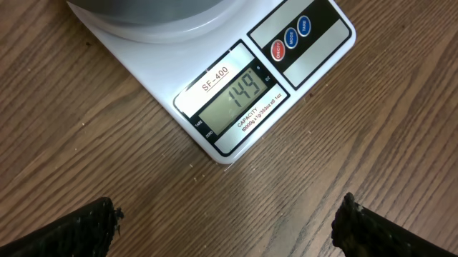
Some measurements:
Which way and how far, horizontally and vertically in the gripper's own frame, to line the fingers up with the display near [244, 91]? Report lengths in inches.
Right 0.4 inches / up 0.9 inches.
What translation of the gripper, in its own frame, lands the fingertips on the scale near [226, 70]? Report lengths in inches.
Left 0.1 inches / up 1.5 inches / forward 3.8 inches.
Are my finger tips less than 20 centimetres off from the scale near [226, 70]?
Yes.
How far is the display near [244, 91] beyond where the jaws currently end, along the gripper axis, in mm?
92 millimetres.
